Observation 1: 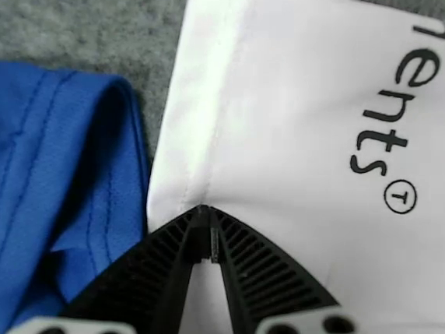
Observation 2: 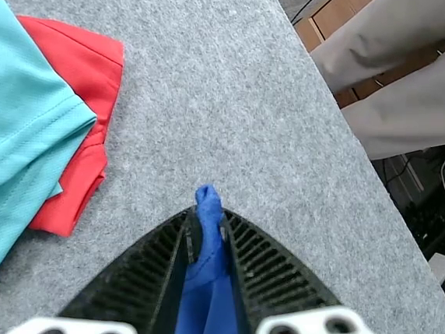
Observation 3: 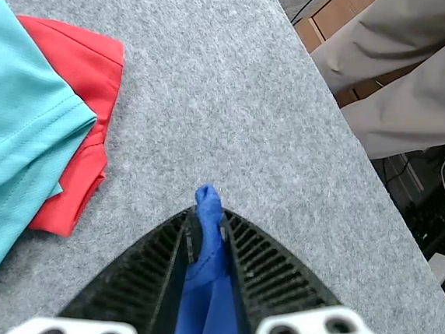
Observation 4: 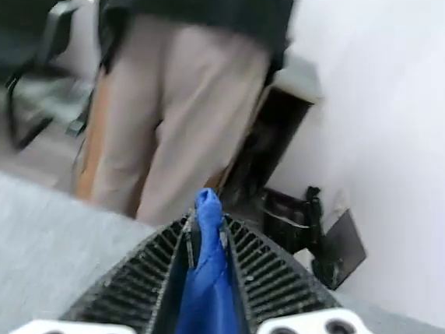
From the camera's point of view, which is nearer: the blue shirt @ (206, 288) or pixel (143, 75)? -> blue shirt @ (206, 288)
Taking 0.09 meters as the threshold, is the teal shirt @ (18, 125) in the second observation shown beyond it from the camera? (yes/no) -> yes
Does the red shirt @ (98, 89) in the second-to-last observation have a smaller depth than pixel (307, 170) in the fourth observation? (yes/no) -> yes
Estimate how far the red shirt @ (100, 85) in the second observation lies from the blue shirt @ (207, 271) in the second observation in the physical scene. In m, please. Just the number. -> 0.132
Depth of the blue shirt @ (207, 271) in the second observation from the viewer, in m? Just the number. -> 0.132
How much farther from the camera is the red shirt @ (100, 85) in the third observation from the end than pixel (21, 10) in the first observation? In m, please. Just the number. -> 0.094
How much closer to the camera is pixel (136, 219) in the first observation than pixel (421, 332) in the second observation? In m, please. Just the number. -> 0.216
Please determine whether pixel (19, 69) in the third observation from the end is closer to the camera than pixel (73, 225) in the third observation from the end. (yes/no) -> yes
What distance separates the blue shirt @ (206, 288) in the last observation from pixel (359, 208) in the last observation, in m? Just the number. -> 1.194
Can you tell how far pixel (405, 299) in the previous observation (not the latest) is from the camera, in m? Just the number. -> 0.331
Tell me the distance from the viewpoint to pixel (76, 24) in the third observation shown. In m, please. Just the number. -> 0.230
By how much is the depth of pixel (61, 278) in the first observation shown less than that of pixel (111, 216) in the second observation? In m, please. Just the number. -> 0.105
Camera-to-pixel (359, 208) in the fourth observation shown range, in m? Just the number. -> 1.210
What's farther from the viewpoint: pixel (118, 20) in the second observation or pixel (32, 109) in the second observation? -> pixel (118, 20) in the second observation
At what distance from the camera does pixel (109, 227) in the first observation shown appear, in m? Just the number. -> 0.114
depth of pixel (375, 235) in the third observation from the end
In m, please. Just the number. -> 0.326
